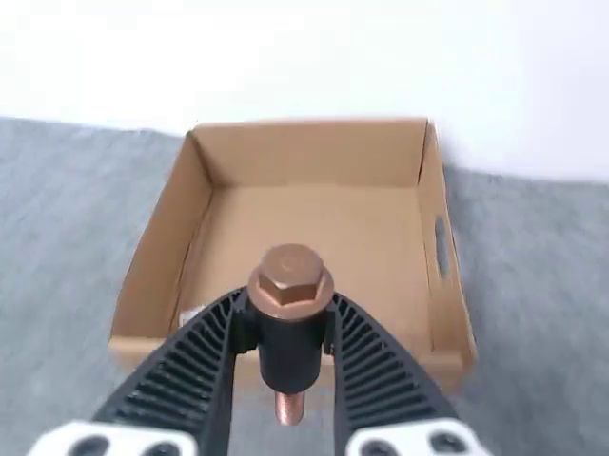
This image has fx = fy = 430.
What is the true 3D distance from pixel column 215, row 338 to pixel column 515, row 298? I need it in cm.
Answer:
~26.6 cm
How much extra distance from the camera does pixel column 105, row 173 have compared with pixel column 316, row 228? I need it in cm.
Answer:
~6.7 cm
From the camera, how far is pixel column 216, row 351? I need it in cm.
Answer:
~9.9 cm
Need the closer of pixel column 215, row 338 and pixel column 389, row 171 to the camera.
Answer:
Pixel column 215, row 338
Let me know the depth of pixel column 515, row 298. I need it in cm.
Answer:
~30.7 cm
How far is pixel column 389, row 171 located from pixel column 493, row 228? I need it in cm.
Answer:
~9.6 cm
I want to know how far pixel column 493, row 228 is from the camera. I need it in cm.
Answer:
~34.9 cm
